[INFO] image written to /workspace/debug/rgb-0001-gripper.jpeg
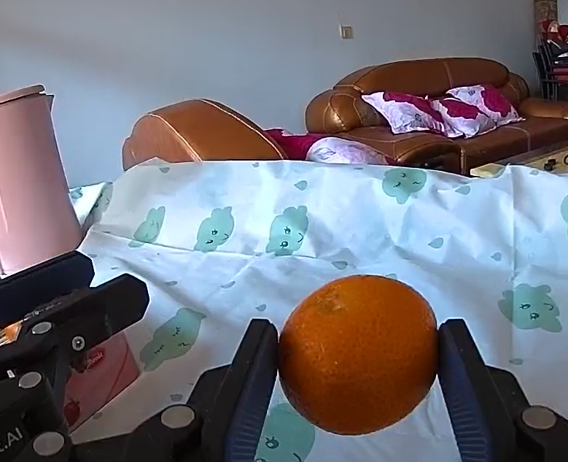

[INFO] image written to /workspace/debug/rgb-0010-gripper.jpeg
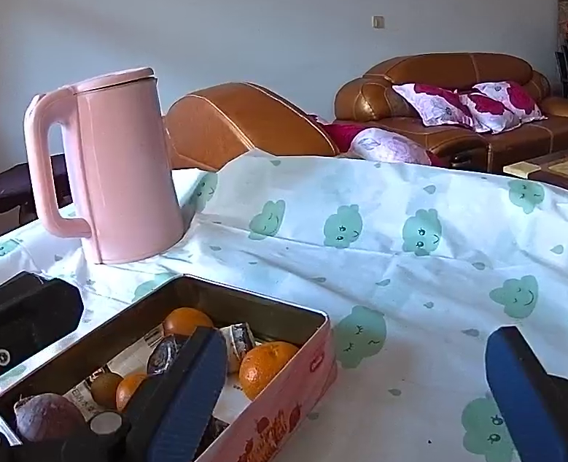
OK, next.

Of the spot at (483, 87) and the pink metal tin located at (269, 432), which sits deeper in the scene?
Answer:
I'd go with the spot at (483, 87).
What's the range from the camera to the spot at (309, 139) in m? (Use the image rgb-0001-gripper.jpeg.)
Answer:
I'd say 1.8 metres.
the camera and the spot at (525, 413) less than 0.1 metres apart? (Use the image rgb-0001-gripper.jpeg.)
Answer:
yes
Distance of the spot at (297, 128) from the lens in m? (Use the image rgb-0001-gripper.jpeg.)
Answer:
Roughly 2.9 metres from the viewpoint.
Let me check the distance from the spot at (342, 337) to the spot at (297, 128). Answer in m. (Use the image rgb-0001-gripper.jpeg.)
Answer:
Close to 2.9 metres.
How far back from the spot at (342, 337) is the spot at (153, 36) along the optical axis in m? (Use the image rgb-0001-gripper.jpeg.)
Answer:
Around 2.2 metres, I think.
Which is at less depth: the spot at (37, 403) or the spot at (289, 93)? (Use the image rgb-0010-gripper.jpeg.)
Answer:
Looks like the spot at (37, 403).
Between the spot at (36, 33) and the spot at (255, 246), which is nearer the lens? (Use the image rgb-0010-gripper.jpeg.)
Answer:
The spot at (255, 246) is nearer.
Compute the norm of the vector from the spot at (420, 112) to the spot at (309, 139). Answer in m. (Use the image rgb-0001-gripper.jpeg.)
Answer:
Straight line: 1.0 metres.
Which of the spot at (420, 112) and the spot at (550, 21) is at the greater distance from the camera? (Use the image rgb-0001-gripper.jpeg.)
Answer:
The more distant is the spot at (550, 21).
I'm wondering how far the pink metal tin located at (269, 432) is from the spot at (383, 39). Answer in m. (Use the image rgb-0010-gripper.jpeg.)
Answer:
About 3.1 metres apart.
